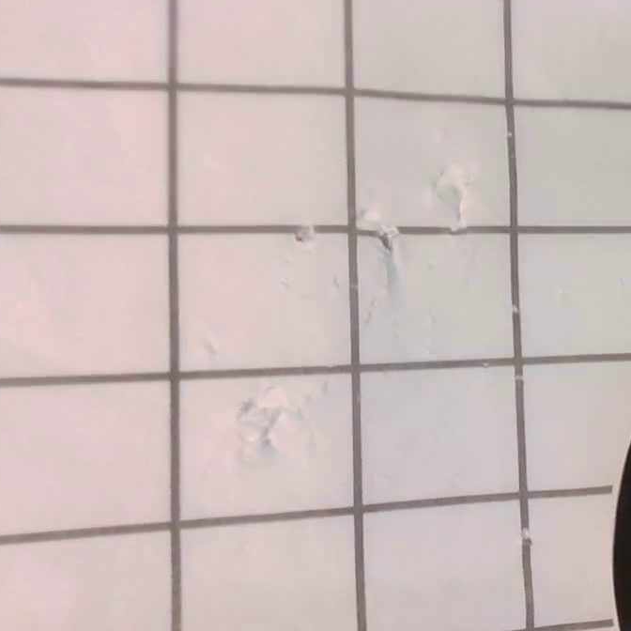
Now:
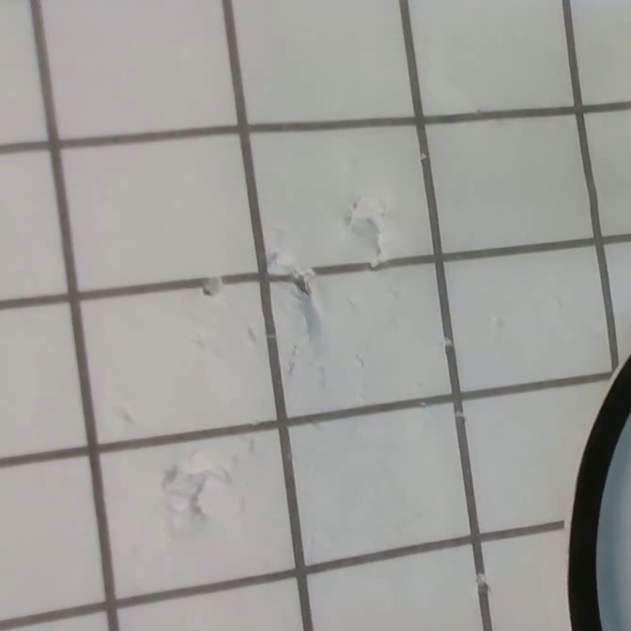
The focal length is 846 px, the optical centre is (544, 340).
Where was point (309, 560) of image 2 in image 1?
[367, 499]
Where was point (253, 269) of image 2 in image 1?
[343, 221]
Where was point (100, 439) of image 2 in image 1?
[182, 367]
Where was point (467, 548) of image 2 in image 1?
[514, 504]
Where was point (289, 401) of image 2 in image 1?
[363, 349]
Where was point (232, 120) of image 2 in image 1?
[339, 83]
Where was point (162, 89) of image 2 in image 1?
[275, 46]
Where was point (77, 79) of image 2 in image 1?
[197, 27]
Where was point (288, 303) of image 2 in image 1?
[373, 257]
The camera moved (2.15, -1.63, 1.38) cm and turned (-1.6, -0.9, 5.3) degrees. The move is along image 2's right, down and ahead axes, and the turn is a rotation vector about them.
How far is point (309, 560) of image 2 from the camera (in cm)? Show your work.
In image 1: (367, 499)
Lens distortion: small
Without the rotation = (367, 499) rotated by (1.6, 0.9, -5.3) degrees = (396, 489)
Disparity in x = 396 - 309 = 87 px
Pixels from centre = 396 - 544 = -148 px
Depth = (focal length * move right - pixels from centre * move ahead) / disparity = (846 * 2.15 - (-148) * 1.38) / 87 = (1818.9 - (-204.24)) / 87 = 2023.14 / 87 = 23.3 cm
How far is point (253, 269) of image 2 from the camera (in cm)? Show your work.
In image 1: (343, 221)
Lens distortion: small
Without the rotation = (343, 221) rotated by (1.6, 0.9, -5.3) degrees = (345, 216)
Disparity in x = 345 - 253 = 92 px
Pixels from centre = 345 - 544 = -199 px
Depth = (focal length * move right - pixels from centre * move ahead) / disparity = (846 * 2.15 - (-199) * 1.38) / 92 = (1818.9 - (-274.62)) / 92 = 2093.52 / 92 = 22.8 cm
